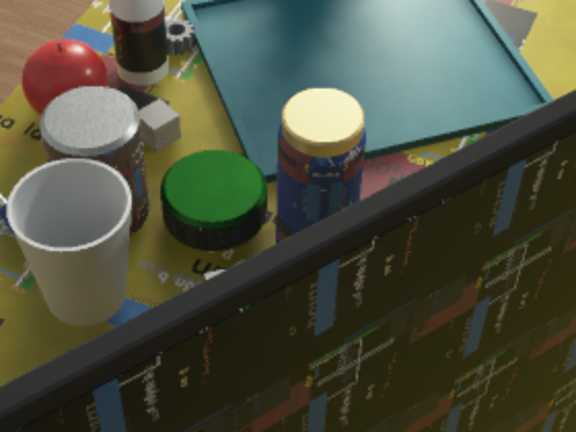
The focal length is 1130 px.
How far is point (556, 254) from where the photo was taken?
0.40 metres

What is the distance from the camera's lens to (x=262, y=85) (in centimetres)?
101.7

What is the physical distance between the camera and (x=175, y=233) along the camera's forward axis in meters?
0.89

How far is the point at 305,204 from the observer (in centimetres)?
81.8

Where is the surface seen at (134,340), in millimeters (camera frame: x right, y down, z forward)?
(-38, 31, 280)

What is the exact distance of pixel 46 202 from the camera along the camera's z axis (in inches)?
32.49

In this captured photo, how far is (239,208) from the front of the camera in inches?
34.57

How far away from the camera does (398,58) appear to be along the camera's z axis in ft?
3.43

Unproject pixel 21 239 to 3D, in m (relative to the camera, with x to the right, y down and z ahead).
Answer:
(-0.181, 0.016, 0.765)

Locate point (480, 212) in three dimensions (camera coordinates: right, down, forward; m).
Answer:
(0.058, -0.001, 0.342)

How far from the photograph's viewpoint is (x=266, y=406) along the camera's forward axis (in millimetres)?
342

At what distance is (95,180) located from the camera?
0.82 meters
